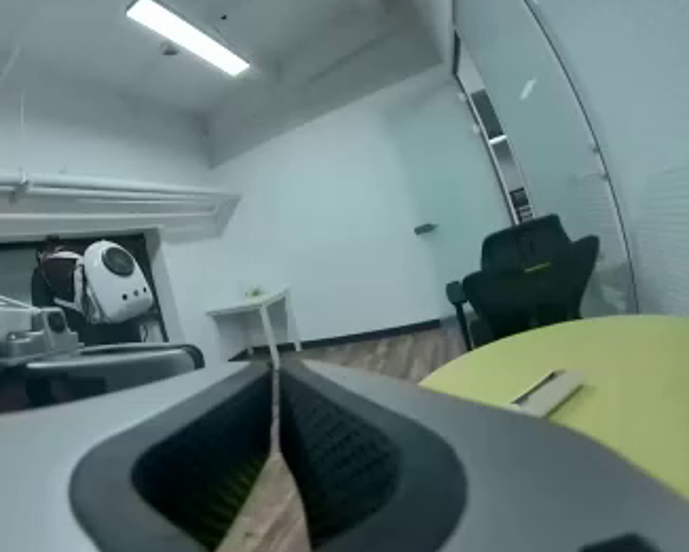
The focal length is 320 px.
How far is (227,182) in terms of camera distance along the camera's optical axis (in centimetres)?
369.1

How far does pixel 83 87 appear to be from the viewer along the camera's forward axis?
201.8cm

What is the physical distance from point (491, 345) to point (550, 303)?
42.2 centimetres

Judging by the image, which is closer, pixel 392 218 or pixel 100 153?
pixel 100 153

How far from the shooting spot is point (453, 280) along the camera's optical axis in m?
3.184

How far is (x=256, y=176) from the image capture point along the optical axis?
3567 mm

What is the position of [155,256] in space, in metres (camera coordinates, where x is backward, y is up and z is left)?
(-2.992, 0.134, 1.988)

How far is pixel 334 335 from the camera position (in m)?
3.619

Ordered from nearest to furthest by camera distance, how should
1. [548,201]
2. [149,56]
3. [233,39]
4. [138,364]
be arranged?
[138,364], [548,201], [149,56], [233,39]

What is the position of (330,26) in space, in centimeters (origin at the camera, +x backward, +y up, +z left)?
(-299.9, 287.1, 3.4)

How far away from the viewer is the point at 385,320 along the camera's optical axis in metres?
3.436

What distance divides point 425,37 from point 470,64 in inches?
29.25

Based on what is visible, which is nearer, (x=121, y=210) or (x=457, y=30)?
(x=457, y=30)

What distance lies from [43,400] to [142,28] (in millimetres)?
3180

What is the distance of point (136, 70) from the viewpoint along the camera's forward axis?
227.6 centimetres

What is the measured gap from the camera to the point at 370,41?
117.33 inches

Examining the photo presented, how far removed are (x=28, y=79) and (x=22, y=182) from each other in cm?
129.6

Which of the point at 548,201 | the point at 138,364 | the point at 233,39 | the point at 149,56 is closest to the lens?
the point at 138,364

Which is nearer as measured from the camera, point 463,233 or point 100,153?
point 100,153

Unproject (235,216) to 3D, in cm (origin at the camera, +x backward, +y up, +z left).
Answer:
(-372.2, 71.1, 133.9)

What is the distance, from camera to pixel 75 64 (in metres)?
1.782

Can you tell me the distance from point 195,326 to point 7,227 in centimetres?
208.6

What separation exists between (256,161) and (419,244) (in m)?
2.105
